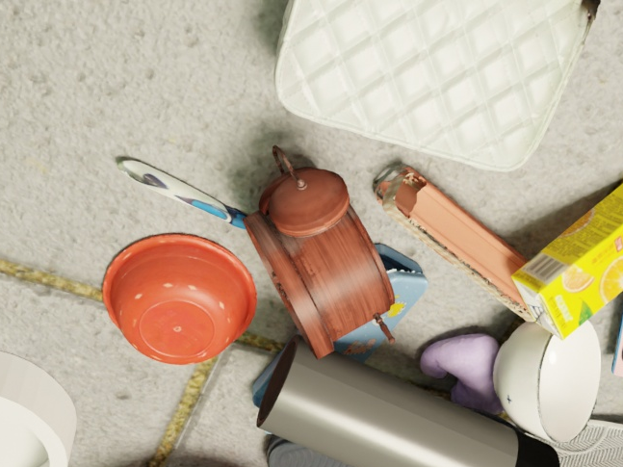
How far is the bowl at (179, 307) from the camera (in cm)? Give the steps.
Edge pixels: (102, 299), (256, 299)
Real size ≈ 12.9 cm
Size in pixels = 256 - 102 = 154 px
Focal length ≈ 880 px
Distance = focal length · real size / size in pixels = 880 · 12.9 / 154 = 73.7 cm
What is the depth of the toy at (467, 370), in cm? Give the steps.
Edge pixels: (419, 359), (495, 359)
Real size ≈ 7.0 cm
Size in pixels = 495 - 419 = 76 px
Distance = focal length · real size / size in pixels = 880 · 7.0 / 76 = 81.1 cm
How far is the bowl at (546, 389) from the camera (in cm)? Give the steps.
Edge pixels: (541, 327), (542, 438)
Real size ≈ 9.9 cm
Size in pixels = √((542 - 541)² + (438 - 327)²) = 111 px
Distance = focal length · real size / size in pixels = 880 · 9.9 / 111 = 78.5 cm
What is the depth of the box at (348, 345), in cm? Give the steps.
Edge pixels: (397, 251), (256, 406)
Real size ≈ 18.3 cm
Size in pixels = √((397 - 256)² + (406 - 251)²) = 210 px
Distance = focal length · real size / size in pixels = 880 · 18.3 / 210 = 76.7 cm
